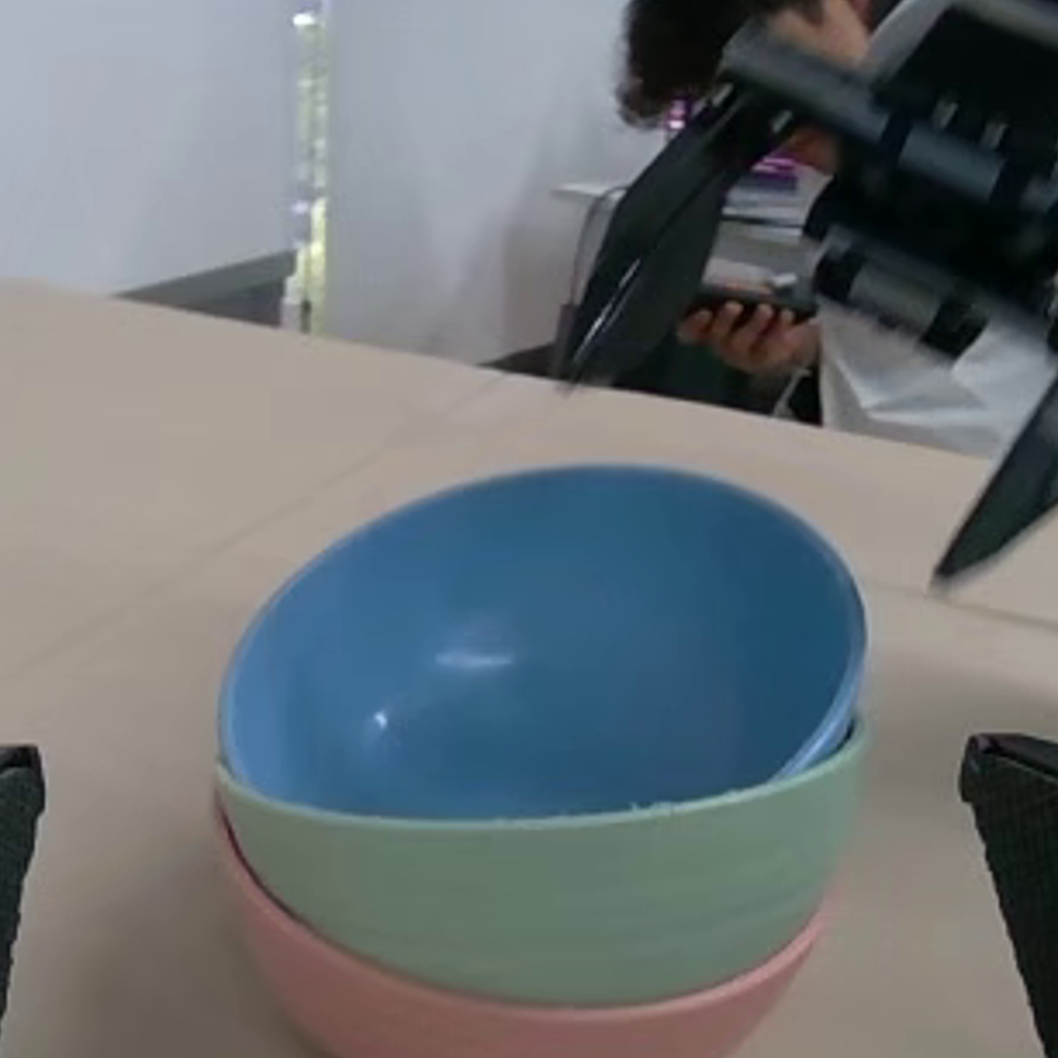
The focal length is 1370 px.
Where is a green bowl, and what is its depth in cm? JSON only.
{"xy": [534, 886], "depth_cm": 22.7}
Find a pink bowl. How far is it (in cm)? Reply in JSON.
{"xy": [506, 1049], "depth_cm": 24.7}
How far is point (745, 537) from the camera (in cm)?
30.0
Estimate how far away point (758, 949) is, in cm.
24.6
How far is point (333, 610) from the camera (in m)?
0.33
